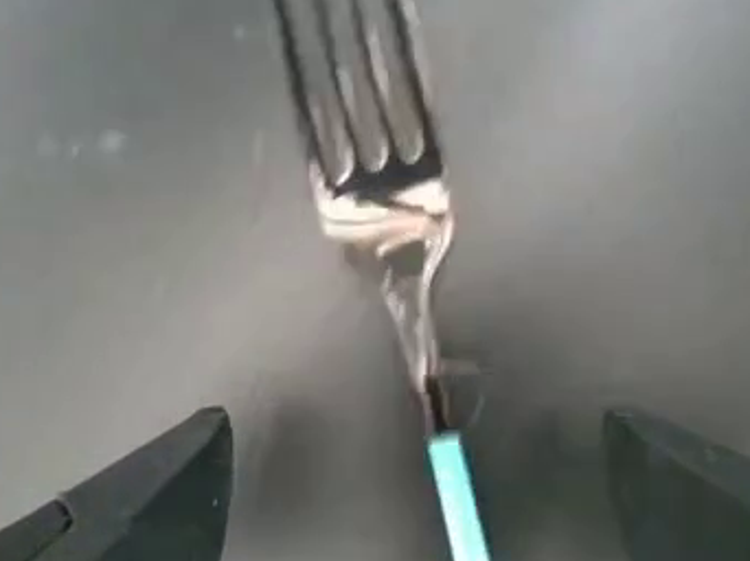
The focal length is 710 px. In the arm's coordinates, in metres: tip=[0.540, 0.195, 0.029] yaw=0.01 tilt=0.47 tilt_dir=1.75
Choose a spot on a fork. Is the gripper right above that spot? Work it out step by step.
Fork: pixel (406, 314)
Going straight down, the gripper lands at: (424, 442)
Gap right in the picture ≈ -0.003 m
Gap up in the picture ≈ 0.020 m
Picture right, in the arm's axes = (cos(yaw), sin(yaw)) = (cos(0.01), sin(0.01)) = (1.000, 0.010)
Picture up, in the arm's axes = (-sin(yaw), cos(yaw)) = (-0.010, 1.000)
Move = gap right × picture right + gap up × picture up = -0.003 × (1.000, 0.010) + 0.020 × (-0.010, 1.000) = (-0.003, 0.020) m
Goal = tip + move = (0.540, 0.195) + (-0.003, 0.020) = (0.537, 0.215) m
Length of the move = √((-0.003)² + 0.020²) = 0.02022 m
Lined up (within 0.02 m)? 0.02022 ≥ 0.02, so no
